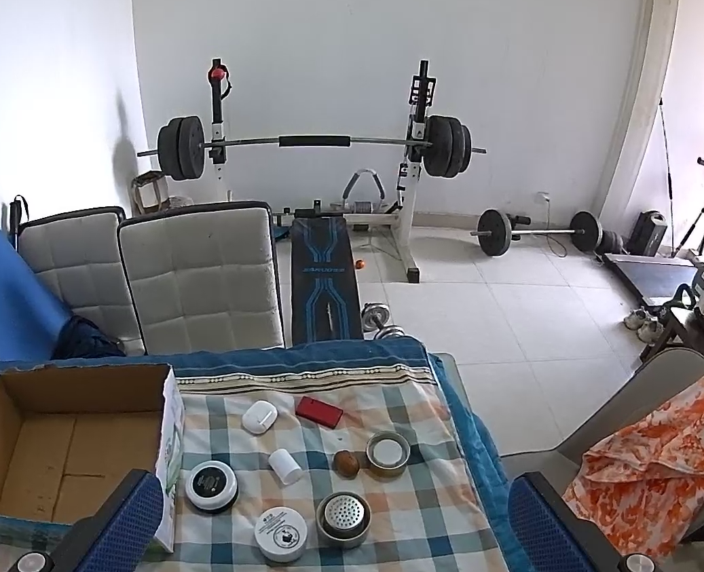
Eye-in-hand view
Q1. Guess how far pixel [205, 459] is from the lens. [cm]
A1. 54.7 cm, roughly.

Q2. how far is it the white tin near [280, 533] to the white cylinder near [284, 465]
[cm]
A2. approx 10.3 cm

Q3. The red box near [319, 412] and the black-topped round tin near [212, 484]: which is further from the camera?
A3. The red box is farther.

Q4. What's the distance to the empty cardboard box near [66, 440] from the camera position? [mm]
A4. I'd say 528 mm.

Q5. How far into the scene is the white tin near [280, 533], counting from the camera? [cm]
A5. Maybe 44.0 cm.

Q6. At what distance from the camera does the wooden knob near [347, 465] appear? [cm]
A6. It's 54.1 cm away.

